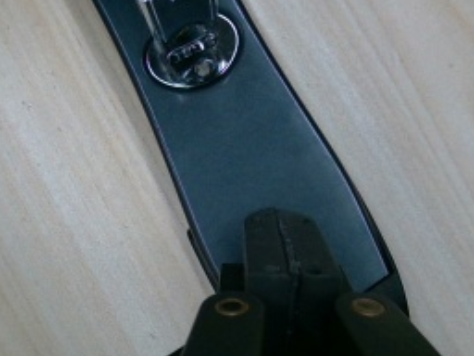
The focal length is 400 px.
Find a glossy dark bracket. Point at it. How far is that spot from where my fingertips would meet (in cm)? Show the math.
Where the fingertips would meet: at (271, 242), depth ~ 11.2 cm
Glossy dark bracket: at (250, 158), depth ~ 11.4 cm
Ahead = object depth - fingertip depth = 11.4 - 11.2 = 0.2 cm
Right of the fingertips ~ -0.6 cm
Down from the fingertips ~ -2.3 cm
Total distance = sqrt(ahead**2 + right**2 + down**2) = sqrt(0.2**2 + (-0.6)**2 + (-2.3)**2) = 2.4 cm
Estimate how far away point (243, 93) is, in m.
0.115
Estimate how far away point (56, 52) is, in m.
0.132
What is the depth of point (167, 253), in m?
0.128
